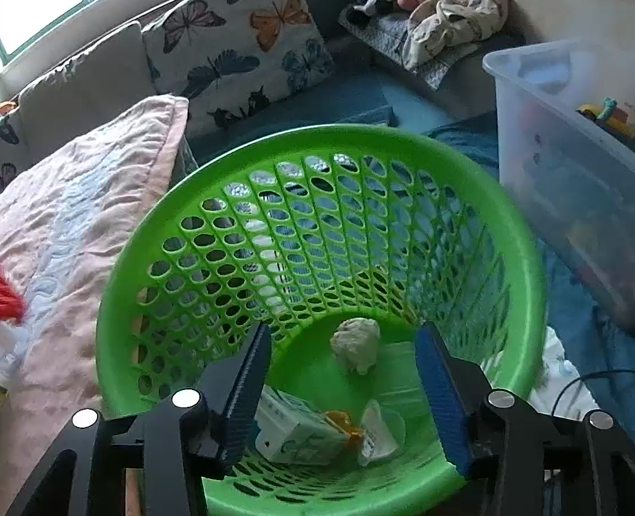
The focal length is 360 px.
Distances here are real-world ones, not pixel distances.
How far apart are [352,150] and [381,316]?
218 millimetres

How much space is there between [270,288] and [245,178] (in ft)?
0.43

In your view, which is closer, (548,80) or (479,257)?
(479,257)

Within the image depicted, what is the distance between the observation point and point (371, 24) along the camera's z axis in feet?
3.19

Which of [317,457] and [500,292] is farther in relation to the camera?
[317,457]

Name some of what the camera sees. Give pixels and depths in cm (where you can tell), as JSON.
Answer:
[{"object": "crumpled paper ball", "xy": [356, 344], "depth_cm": 36.7}, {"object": "green basket", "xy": [155, 236], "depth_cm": 24.8}, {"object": "clear plastic toy bin", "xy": [623, 189]}, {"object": "wrapper", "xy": [375, 435], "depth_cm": 31.5}, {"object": "small carton", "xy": [294, 435], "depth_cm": 24.8}]

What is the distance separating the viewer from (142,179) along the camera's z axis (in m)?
0.32

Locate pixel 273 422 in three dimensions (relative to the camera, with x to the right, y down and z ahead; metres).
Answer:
(-0.035, 0.127, 0.254)

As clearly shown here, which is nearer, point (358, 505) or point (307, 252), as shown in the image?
point (358, 505)

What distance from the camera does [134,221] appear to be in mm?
282

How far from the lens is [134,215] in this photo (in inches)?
11.31

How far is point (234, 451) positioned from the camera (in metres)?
0.07

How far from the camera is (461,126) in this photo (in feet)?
2.42

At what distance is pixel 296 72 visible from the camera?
3.454 feet

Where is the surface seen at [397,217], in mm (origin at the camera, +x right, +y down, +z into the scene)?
(68, -34, 295)

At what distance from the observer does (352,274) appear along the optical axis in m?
0.38

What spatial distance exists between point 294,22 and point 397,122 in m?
0.54

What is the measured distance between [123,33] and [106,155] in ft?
2.75
